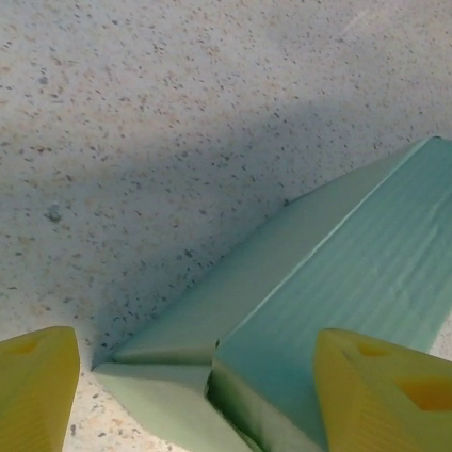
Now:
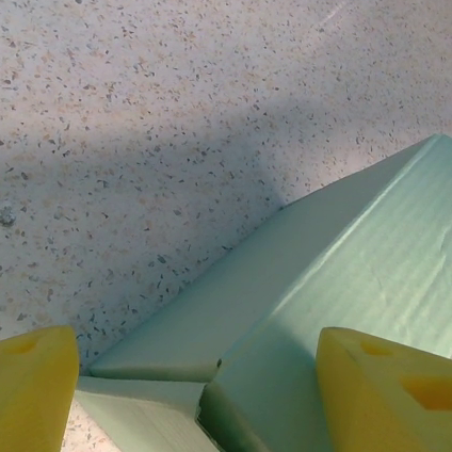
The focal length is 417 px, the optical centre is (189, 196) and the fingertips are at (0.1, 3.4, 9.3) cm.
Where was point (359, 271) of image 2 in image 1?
[349, 254]
